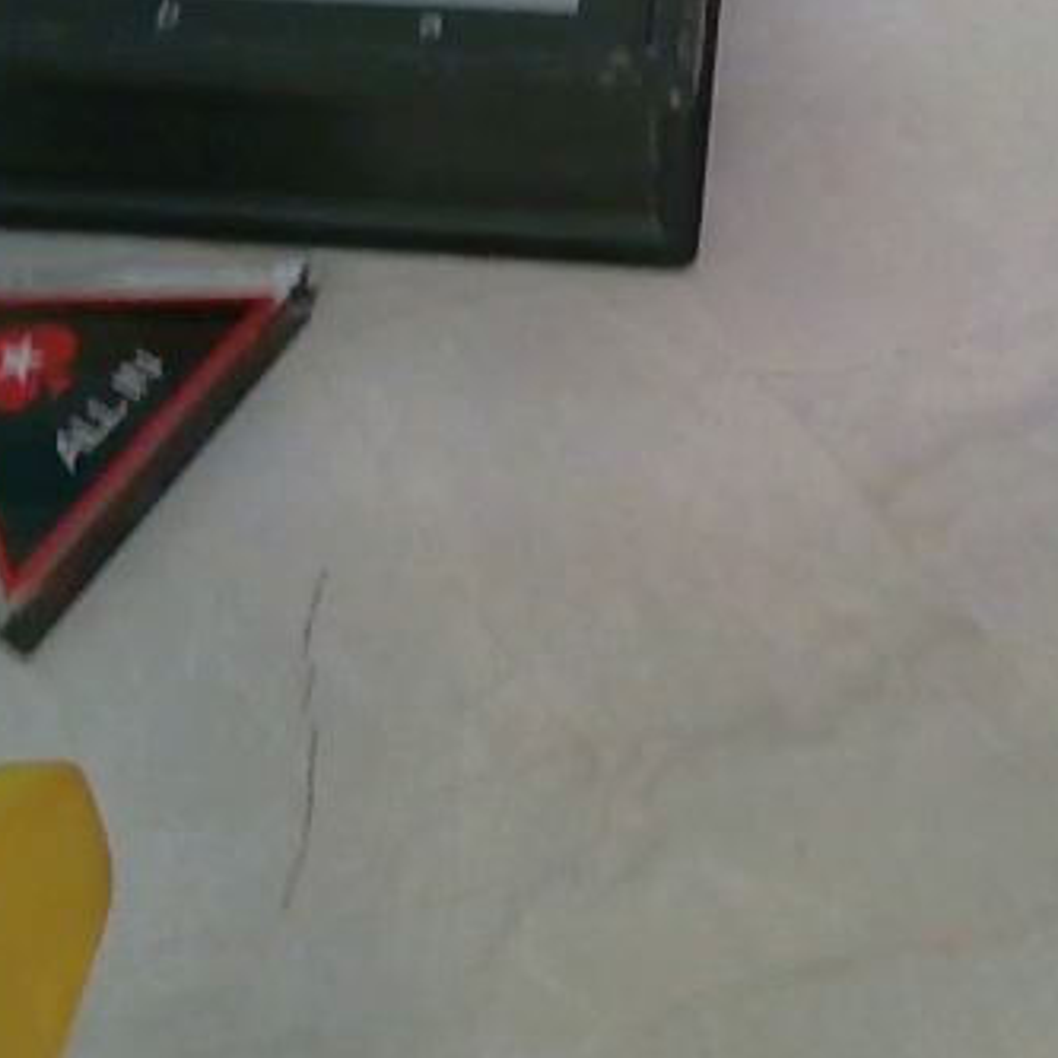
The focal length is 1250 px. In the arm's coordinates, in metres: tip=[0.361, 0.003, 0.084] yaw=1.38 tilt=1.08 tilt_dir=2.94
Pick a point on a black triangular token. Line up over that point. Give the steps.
Black triangular token: at (71, 398)
Spot straight below the gripper: (712, 983)
Error right in the picture ~ -0.096 m
Error up in the picture ~ 0.078 m
Picture right, in the arm's axes = (cos(yaw), sin(yaw)) = (cos(1.38), sin(1.38)) = (0.190, 0.982)
Picture up, in the arm's axes = (-sin(yaw), cos(yaw)) = (-0.982, 0.190)
Move = error right * picture right + error up * picture up = -0.096 * (0.190, 0.982) + 0.078 * (-0.982, 0.190) = (-0.095, -0.079) m
New position = tip + move = (0.361, 0.003) + (-0.095, -0.079) = (0.266, -0.076) m
Length of the move = sqrt((-0.095)**2 + (-0.079)**2) = 0.124 m
Already lined up (within 0.02 m)? 0.124 >= 0.02, so no
